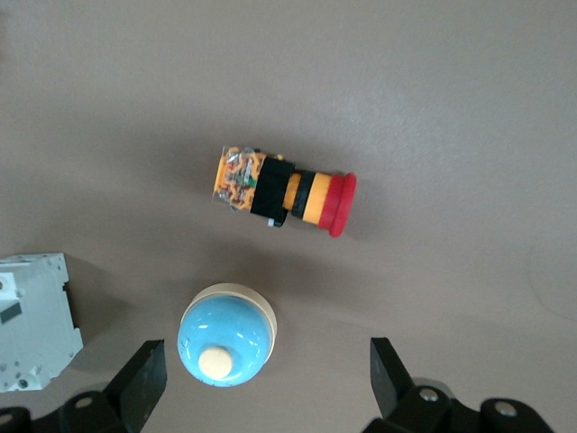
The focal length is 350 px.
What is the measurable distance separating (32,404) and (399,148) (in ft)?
1.06

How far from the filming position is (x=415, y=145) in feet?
0.69

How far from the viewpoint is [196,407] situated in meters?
0.26

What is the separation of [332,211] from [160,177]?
11.2cm

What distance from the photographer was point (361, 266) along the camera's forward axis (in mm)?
228

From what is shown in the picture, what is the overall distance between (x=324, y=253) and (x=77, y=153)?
0.17m

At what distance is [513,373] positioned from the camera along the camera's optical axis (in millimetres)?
238

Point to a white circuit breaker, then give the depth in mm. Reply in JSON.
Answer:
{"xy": [32, 316], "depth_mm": 206}

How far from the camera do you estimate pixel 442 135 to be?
0.21 meters

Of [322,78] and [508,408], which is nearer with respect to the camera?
[508,408]

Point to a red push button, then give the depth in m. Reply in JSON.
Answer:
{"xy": [284, 191], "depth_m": 0.191}

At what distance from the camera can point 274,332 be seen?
232mm

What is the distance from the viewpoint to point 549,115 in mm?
202

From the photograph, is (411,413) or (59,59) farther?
(59,59)

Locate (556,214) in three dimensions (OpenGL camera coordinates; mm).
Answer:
(165, 2, -214)

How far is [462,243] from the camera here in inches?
8.70

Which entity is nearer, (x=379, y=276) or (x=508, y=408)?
(x=508, y=408)

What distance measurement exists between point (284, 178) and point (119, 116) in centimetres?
11.3

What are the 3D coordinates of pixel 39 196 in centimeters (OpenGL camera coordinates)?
(-16.6, 1.4, -22.8)
